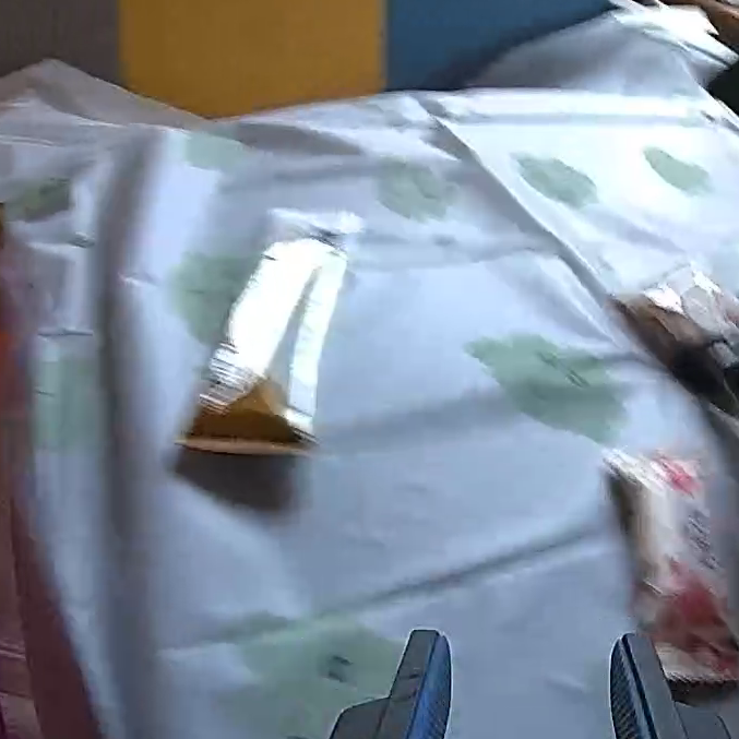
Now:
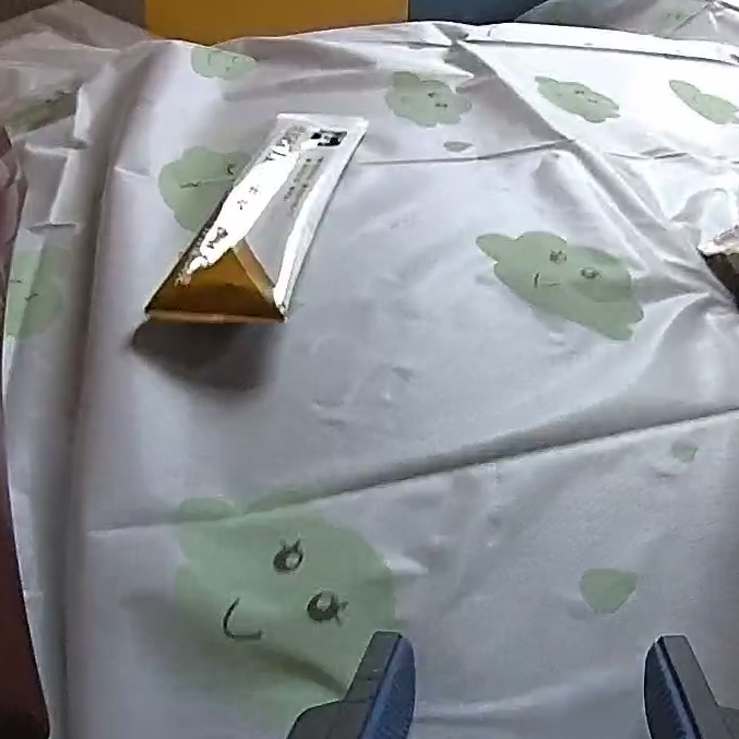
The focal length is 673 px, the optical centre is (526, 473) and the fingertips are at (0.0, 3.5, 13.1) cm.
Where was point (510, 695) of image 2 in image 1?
out of view
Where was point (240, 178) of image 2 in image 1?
[245, 286]
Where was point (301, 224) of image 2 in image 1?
[310, 339]
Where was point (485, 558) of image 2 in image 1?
[502, 656]
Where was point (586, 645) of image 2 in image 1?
[590, 724]
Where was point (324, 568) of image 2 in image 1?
[367, 675]
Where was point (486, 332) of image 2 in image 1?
[487, 441]
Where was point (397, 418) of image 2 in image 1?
[417, 531]
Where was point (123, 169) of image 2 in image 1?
[132, 278]
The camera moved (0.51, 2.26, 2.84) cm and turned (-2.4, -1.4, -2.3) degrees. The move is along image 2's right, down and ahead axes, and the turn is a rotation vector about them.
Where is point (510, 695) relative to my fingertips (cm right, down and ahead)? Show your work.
Same point in image 1: out of view, so can't triangulate
Estimated depth ≈ 13.1 cm
Right of the camera ≈ -0.3 cm
Down from the camera ≈ 4.5 cm
From the fingertips = (right, down, depth) - fingertips = (-0.3, 4.5, 13.1) - (0.0, 3.5, 13.1) = (-0.3, 1.0, 0.0) cm
If I closed now, would that point be between the fingertips? maybe
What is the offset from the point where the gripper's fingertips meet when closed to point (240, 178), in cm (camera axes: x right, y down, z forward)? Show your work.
Same point in image 1: (245, 286)
Lens distortion: too large to triangulate
Estimated depth ≈ 21.8 cm
Right of the camera ≈ -10.7 cm
Down from the camera ≈ -11.0 cm
From the fingertips = (right, down, depth) - fingertips = (-10.7, -11.0, 21.8) - (0.0, 3.5, 13.1) = (-10.7, -14.5, 8.7) cm
If I closed now, would that point be between the fingertips? no
